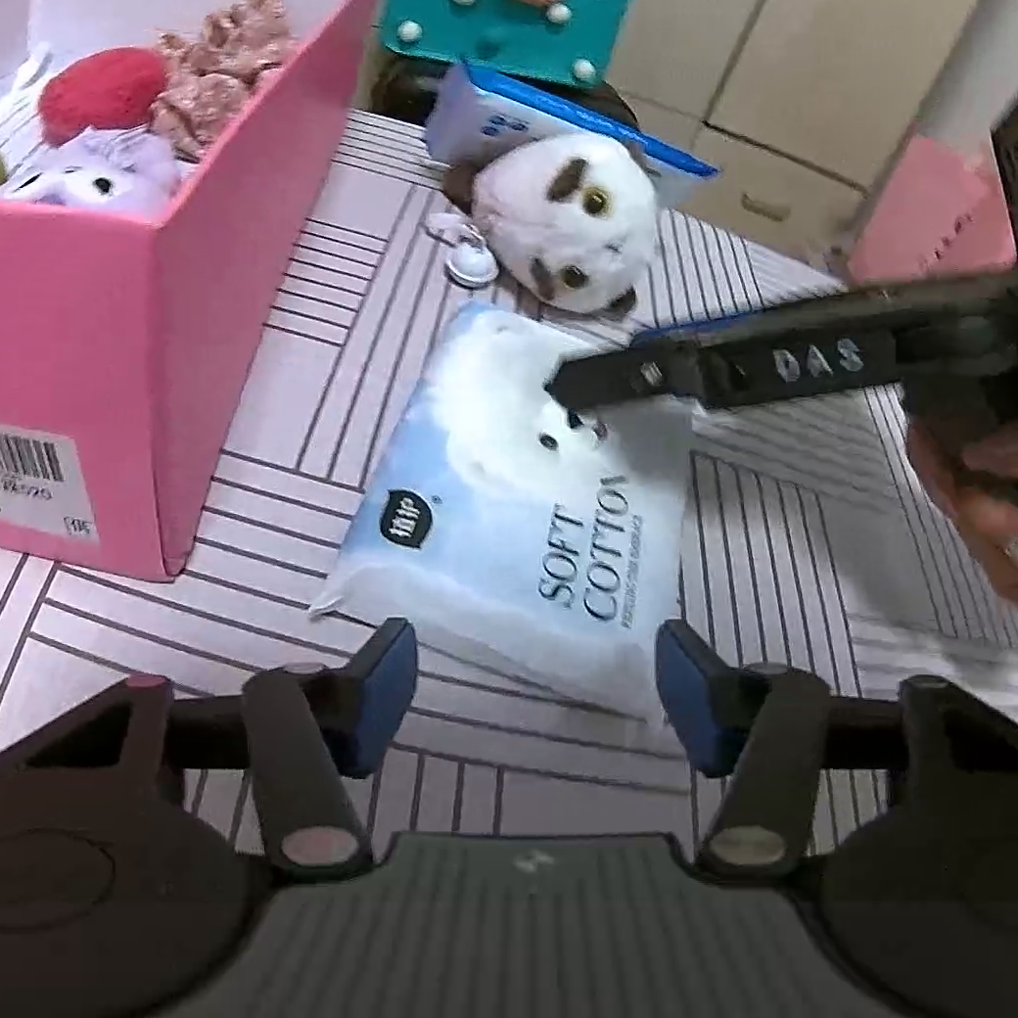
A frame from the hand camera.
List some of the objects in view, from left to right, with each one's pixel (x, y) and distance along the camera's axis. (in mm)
red fuzzy ball: [117, 88]; 262 mm
blue plastic package: [480, 115]; 297 mm
soft cotton tissue pack: [517, 534]; 199 mm
white plush toy: [573, 218]; 266 mm
pink box: [940, 209]; 877 mm

